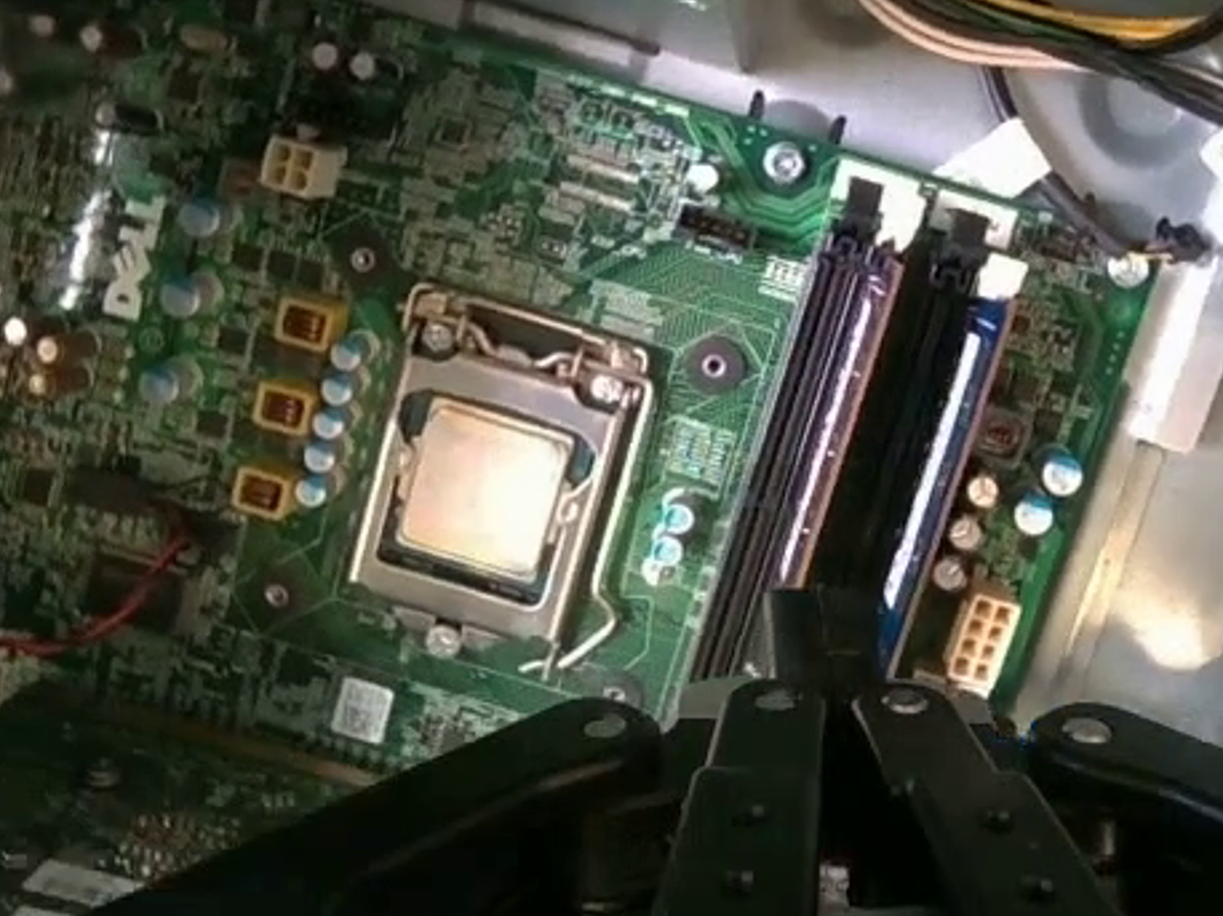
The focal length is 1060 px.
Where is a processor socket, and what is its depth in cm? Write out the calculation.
Position in the image: (522, 407)
Edges: (475, 626), (544, 316)
Size in pixels = √((544 − 475)² + (626 − 316)²) = 318 px
Actual size ≈ 6.7 cm
Depth = focal length × actual size ÷ size in pixels = 1060 × 6.7 ÷ 318 = 22.3 cm
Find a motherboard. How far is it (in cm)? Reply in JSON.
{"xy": [449, 367], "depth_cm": 21.2}
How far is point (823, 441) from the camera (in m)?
0.20
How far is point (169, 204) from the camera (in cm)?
21.5
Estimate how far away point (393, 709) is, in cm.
22.6
